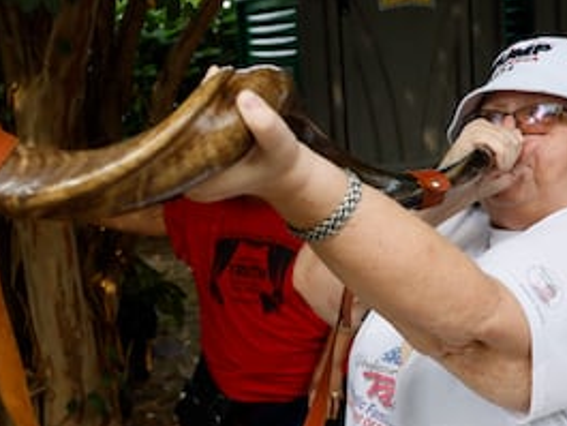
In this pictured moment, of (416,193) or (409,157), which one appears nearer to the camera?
(416,193)

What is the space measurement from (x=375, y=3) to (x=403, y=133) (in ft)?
2.65

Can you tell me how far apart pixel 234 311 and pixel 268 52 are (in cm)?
354

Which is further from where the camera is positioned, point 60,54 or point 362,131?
point 362,131

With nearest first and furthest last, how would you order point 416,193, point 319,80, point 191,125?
point 191,125, point 416,193, point 319,80

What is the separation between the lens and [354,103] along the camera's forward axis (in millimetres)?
6111

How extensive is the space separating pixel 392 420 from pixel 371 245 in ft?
2.06

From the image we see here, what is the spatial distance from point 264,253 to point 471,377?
73.5 inches

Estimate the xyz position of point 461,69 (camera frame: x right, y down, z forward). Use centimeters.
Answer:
(109, -88, 634)

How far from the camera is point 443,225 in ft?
5.49

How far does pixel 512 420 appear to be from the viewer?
4.59 ft

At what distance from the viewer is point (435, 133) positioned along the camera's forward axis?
6.33 metres

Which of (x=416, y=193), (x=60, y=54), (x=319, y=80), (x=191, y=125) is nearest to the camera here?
(x=191, y=125)

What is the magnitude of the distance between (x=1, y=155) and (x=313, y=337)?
7.56 feet

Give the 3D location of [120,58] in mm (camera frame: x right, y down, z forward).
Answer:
(-617, -585, 3695)

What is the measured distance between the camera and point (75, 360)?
369 cm

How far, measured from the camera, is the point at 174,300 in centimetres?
456

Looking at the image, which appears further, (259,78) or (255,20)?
(255,20)

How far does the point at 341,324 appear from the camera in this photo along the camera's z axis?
5.50 ft

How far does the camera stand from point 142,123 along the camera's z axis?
15.8 ft

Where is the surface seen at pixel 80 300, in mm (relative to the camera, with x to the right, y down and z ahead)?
(-777, 335, 3677)

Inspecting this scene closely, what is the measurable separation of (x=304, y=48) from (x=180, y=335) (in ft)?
8.38

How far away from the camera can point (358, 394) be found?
164cm
